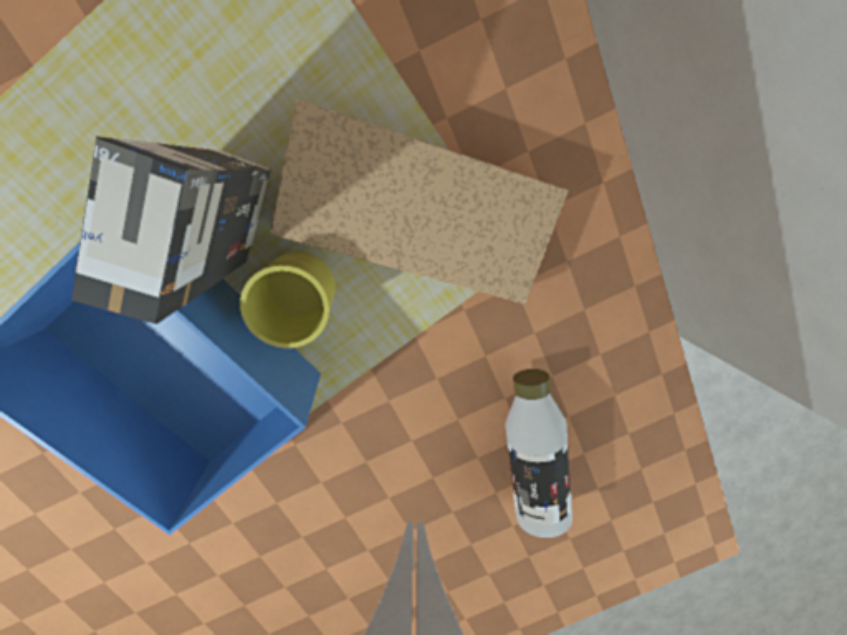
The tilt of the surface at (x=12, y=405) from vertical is 1 degree.
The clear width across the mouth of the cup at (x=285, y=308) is 5.0 centimetres.
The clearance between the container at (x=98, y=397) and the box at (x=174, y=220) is 0.5 centimetres.
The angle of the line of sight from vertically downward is 19 degrees.
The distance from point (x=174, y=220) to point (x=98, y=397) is 23.1 centimetres.
